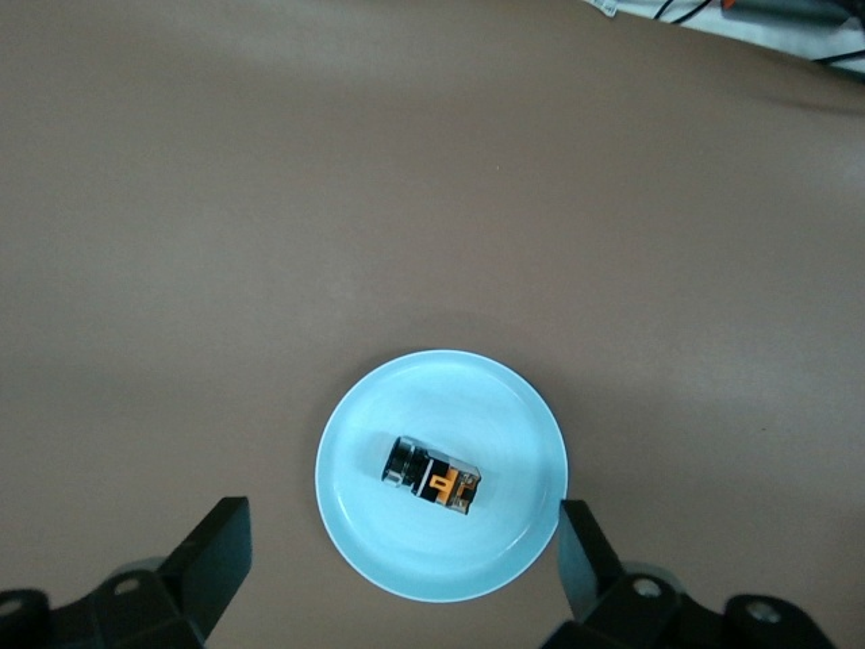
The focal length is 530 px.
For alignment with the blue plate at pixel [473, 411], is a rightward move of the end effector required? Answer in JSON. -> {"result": true}
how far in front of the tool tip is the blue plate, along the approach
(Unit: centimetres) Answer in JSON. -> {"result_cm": 24}
